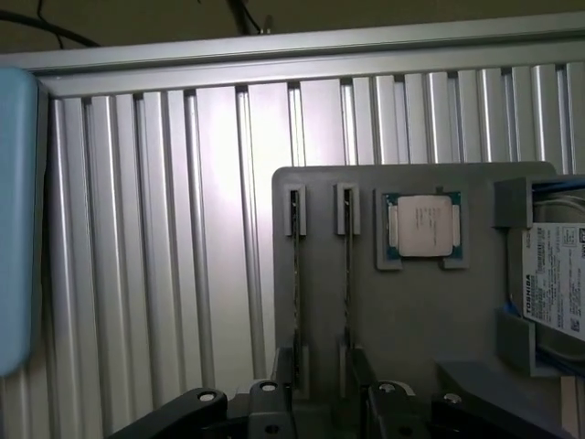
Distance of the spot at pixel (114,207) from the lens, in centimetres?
27.6 cm

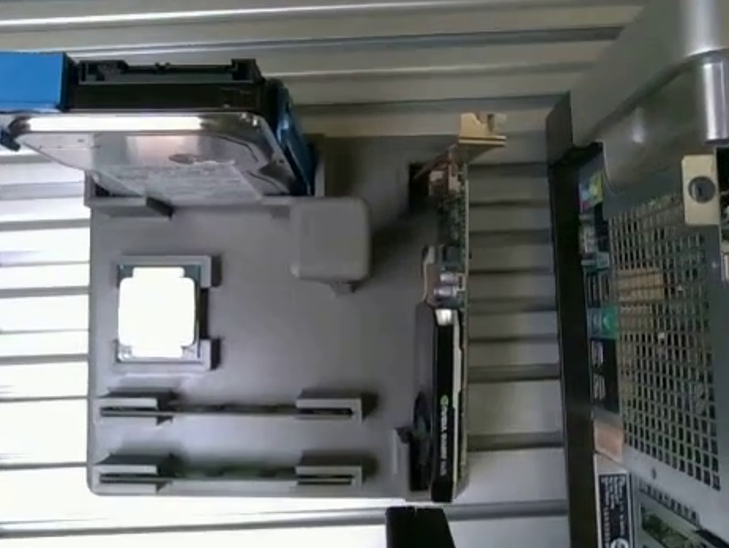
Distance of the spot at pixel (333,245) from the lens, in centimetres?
22.1 cm

